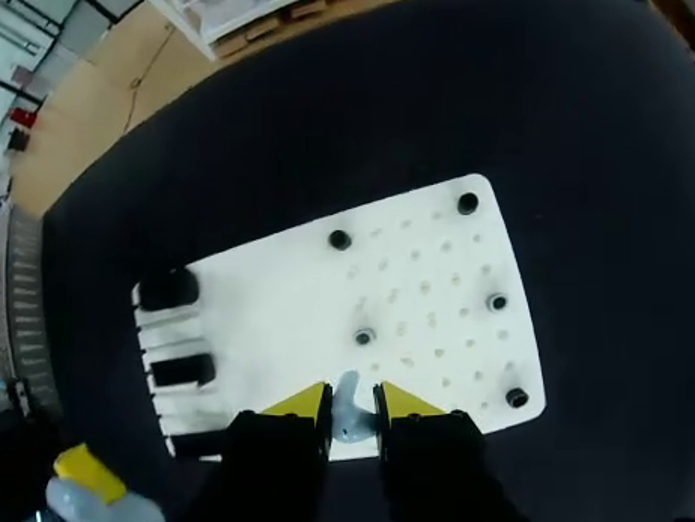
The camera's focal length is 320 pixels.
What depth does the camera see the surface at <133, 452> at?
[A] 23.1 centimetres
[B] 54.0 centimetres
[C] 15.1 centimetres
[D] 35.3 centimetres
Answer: A
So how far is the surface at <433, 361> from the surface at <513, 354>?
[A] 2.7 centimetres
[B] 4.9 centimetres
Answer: B
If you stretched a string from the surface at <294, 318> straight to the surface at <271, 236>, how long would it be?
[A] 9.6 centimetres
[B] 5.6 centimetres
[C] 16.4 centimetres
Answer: B
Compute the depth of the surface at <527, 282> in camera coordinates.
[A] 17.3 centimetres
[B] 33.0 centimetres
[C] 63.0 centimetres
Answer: A
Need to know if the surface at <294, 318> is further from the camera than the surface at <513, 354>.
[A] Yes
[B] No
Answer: A
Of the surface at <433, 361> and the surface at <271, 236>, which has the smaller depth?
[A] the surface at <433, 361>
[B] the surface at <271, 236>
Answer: A
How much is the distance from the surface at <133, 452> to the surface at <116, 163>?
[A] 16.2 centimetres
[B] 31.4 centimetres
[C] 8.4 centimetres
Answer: B
